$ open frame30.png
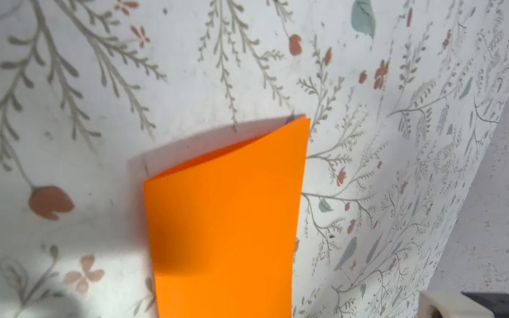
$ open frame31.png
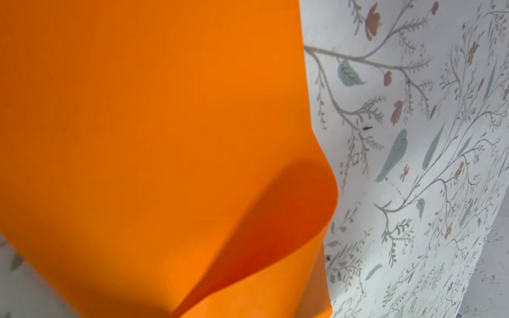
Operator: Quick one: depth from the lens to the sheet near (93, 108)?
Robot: 5.7 cm
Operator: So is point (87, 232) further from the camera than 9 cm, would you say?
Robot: Nope
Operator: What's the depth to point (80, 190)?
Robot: 5.8 cm
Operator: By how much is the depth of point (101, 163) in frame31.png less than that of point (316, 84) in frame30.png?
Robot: 9.6 cm
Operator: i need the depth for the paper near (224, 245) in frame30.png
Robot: 12.8 cm
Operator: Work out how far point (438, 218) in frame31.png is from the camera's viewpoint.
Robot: 31.0 cm
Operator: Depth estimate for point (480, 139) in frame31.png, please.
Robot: 33.0 cm
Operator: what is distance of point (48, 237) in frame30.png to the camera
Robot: 6.9 cm
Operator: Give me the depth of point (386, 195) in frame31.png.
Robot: 20.1 cm
